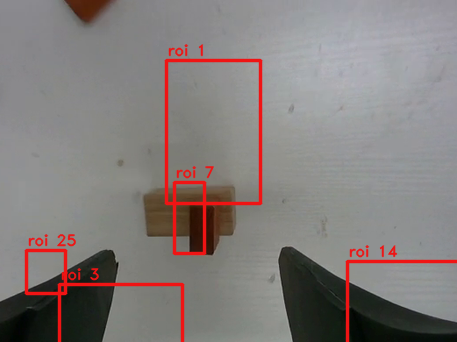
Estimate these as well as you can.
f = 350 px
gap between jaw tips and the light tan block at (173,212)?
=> I estimate 8.5 cm.
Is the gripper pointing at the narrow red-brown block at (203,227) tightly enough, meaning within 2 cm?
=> No
